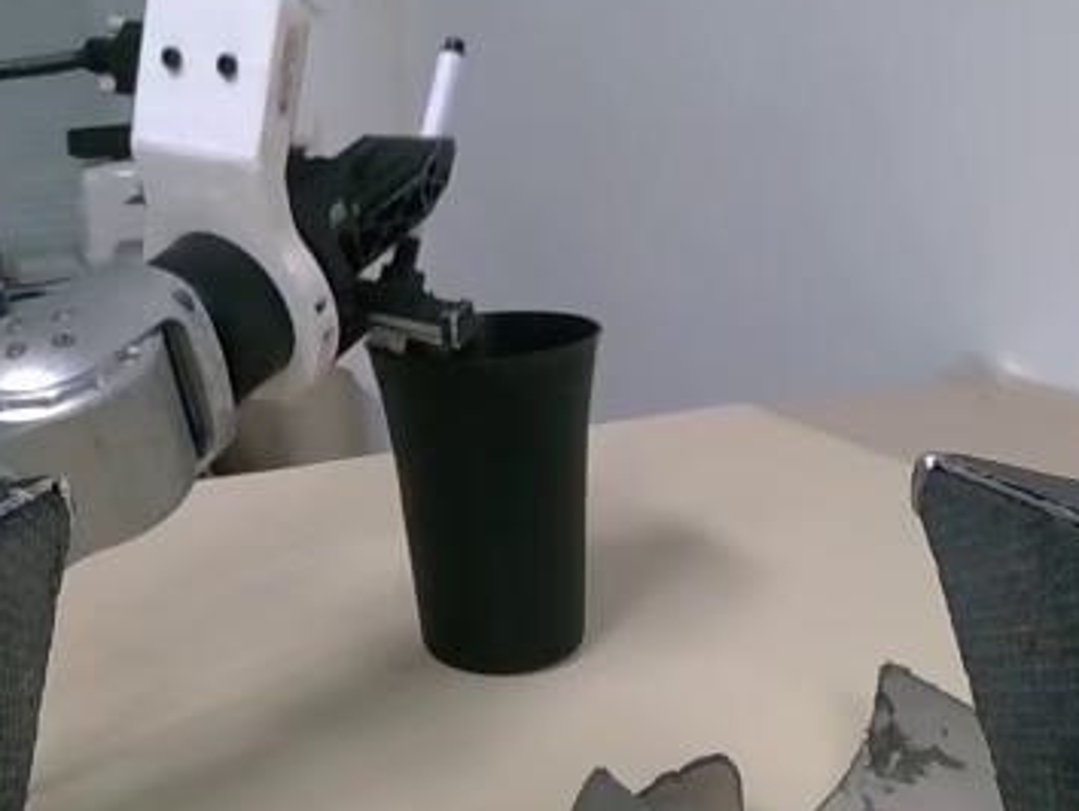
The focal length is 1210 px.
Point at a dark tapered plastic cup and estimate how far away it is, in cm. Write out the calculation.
Pixel: (480, 538)
Opposite edges: (400, 487), (585, 496)
Size in pixels = sqrt((585 - 400)**2 + (496 - 487)**2) = 185 px
Real size ~ 6.6 cm
Distance from the camera = focal length * real size / size in pixels = 1210 * 6.6 / 185 = 43.2 cm
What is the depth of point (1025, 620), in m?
0.09
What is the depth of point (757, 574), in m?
0.49
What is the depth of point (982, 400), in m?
0.74
